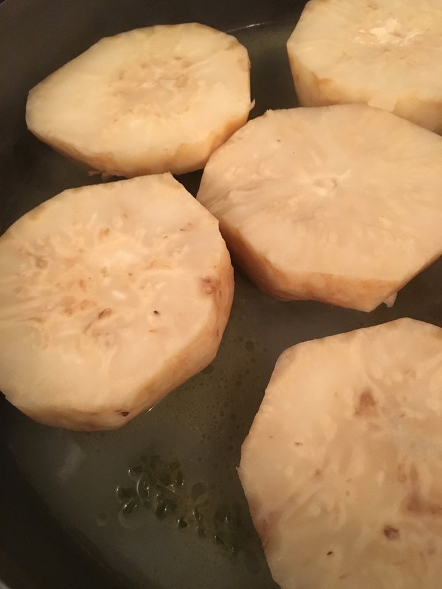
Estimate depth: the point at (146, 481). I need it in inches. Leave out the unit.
12

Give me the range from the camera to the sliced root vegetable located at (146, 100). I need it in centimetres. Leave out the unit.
34

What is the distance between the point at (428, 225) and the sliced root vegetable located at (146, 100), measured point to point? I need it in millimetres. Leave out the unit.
125

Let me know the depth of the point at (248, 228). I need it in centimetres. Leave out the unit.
30

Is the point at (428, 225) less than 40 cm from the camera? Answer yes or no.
Yes.

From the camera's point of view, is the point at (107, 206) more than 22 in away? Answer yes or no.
No.

